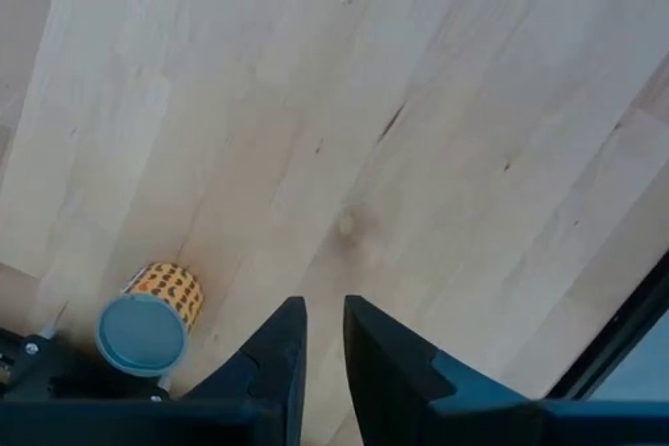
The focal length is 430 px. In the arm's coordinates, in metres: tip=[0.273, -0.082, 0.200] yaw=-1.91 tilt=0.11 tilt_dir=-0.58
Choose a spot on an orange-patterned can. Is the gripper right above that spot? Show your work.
Orange-patterned can: pixel (149, 317)
Going straight down, the gripper lands at: (288, 198)
Offset right in the picture ~ -0.096 m
Offset up in the picture ~ -0.074 m
Picture right, in the arm's axes = (cos(yaw), sin(yaw)) = (cos(-1.91), sin(-1.91)) = (-0.333, -0.943)
Picture up, in the arm's axes = (-sin(yaw), cos(yaw)) = (0.943, -0.333)
Move = offset right * picture right + offset up * picture up = -0.096 * (-0.333, -0.943) + (-0.074) * (0.943, -0.333) = (-0.038, 0.115) m
Target = tip + move = (0.273, -0.082) + (-0.038, 0.115) = (0.235, 0.033) m
Distance to move = sqrt((-0.038)**2 + 0.115**2) = 0.121 m
Lined up (within 0.02 m)? 0.121 >= 0.02, so no
